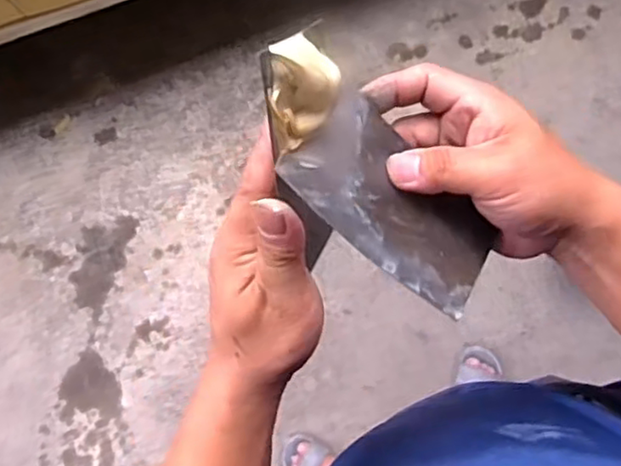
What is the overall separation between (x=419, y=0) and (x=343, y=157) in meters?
1.325

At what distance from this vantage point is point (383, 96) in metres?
0.347

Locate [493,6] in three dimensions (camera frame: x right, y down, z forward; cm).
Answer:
(43.0, -53.0, 153.8)

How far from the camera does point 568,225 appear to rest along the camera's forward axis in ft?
1.117

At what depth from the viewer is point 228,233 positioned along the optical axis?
12.85 inches

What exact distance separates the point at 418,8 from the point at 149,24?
61.3 cm

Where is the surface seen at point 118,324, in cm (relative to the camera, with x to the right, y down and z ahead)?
(-40.8, 19.4, 142.6)

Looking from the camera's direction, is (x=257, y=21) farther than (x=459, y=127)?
Yes

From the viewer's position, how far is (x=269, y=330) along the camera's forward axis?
0.319 meters

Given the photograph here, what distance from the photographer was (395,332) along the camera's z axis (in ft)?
4.492

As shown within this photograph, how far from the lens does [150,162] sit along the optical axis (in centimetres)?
149.2

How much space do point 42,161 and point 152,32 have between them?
14.95 inches

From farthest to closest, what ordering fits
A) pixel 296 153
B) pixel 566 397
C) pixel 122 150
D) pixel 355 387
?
pixel 122 150 > pixel 355 387 > pixel 566 397 > pixel 296 153

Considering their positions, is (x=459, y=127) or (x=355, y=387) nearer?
(x=459, y=127)

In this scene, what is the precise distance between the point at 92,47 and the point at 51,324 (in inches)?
23.93

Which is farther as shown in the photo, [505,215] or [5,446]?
[5,446]

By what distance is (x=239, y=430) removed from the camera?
34.1cm

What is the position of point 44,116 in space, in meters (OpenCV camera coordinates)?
(-0.608, -0.265, 1.541)

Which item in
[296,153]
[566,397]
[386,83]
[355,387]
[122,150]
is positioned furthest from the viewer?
[122,150]

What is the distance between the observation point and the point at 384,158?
346mm

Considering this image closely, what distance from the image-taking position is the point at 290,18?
1.539 meters

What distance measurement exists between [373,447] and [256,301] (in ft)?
0.573

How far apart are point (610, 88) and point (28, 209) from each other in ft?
4.408
